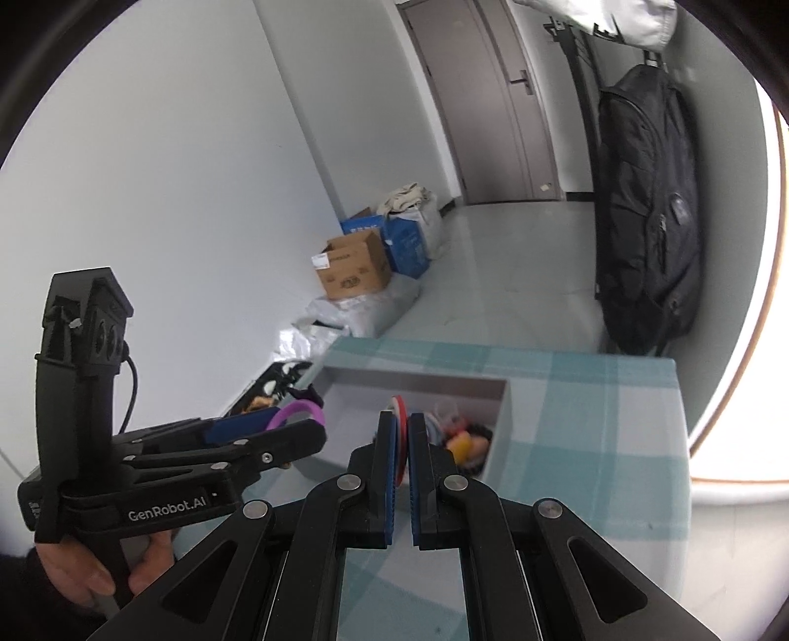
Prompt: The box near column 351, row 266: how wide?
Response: roughly 29.1 cm

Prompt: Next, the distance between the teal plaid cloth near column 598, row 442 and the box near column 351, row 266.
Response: roughly 110.0 cm

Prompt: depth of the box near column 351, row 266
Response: roughly 116.7 cm

